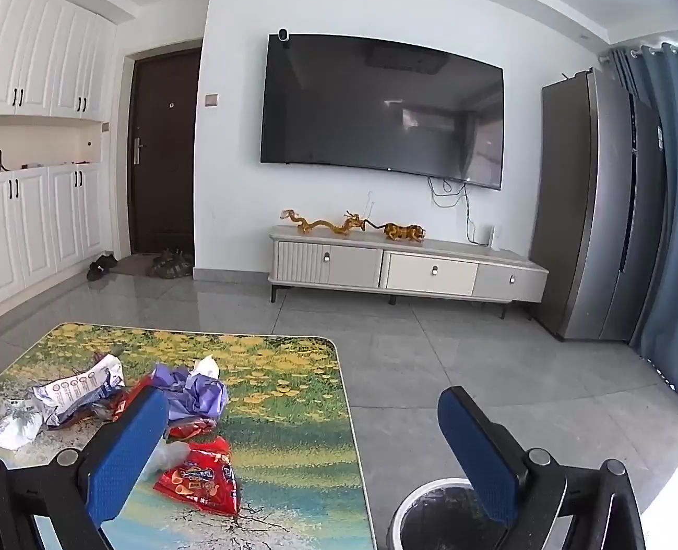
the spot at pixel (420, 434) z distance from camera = 0.95 metres
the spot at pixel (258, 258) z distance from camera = 2.09 metres
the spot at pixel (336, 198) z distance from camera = 1.97 metres
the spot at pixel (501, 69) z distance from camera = 1.66 metres
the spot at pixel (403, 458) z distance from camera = 0.84 metres
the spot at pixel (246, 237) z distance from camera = 2.04 metres
